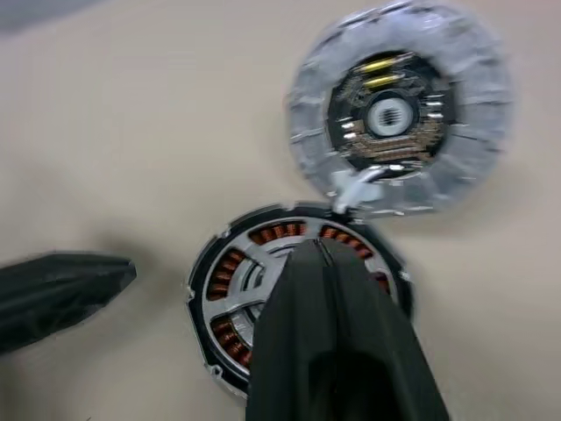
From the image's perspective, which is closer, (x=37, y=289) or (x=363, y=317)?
(x=363, y=317)

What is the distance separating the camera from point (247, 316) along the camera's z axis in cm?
12.9

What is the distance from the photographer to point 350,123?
161 millimetres

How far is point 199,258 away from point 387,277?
0.078m

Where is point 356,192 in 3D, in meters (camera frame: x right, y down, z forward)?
(0.037, -0.009, 0.161)

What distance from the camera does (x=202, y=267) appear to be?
0.144 metres

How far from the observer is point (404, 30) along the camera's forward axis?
138 millimetres

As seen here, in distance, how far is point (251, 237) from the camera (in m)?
0.158

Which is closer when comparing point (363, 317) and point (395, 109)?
point (363, 317)

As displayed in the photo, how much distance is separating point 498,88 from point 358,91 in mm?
54

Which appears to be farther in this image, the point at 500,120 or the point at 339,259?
the point at 500,120

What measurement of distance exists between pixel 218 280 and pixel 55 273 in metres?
0.063

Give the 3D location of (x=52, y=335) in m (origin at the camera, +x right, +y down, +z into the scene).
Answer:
(-0.096, 0.052, 0.147)

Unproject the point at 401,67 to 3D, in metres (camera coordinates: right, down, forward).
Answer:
(0.053, -0.061, 0.146)

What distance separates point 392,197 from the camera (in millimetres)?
158

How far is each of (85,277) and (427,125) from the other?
15.6 cm

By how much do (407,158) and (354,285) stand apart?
4.07 inches

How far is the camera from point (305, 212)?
16.6 cm

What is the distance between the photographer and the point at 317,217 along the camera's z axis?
165mm

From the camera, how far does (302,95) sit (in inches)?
6.31

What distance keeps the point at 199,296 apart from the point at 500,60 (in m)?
0.148
